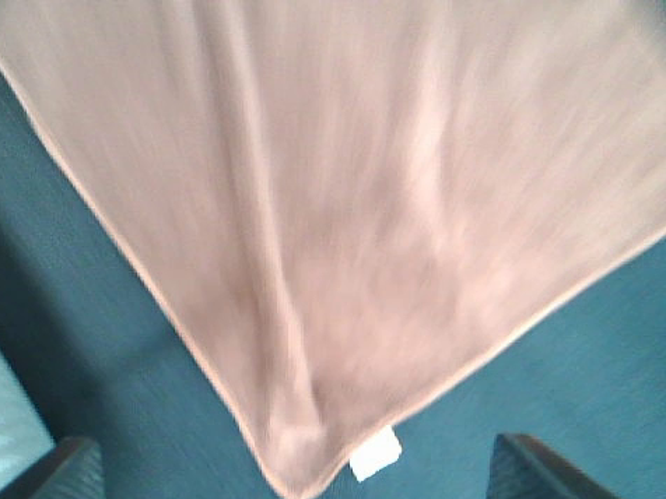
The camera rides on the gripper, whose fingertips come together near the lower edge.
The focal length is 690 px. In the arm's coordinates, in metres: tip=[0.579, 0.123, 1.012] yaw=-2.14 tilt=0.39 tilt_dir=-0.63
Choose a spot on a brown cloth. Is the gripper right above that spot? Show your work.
Brown cloth: pixel (354, 192)
Going straight down, the gripper lands at: (269, 373)
Gap right in the image ~ 0.047 m
Gap up in the image ~ 0.107 m
Image right, in the arm's axes = (cos(yaw), sin(yaw)) = (cos(-2.14), sin(-2.14)) = (-0.539, -0.842)
Image up, in the arm's axes = (-sin(yaw), cos(yaw)) = (0.842, -0.539)
Move = gap right * image right + gap up * image up = 0.047 * (-0.539, -0.842) + 0.107 * (0.842, -0.539) = (0.065, -0.097) m
Goal = tip + move = (0.579, 0.123) + (0.065, -0.097) = (0.644, 0.026) m
Length of the move = sqrt(0.065**2 + (-0.097)**2) = 0.117 m
Lined up (within 0.02 m)? 0.117 >= 0.02, so no
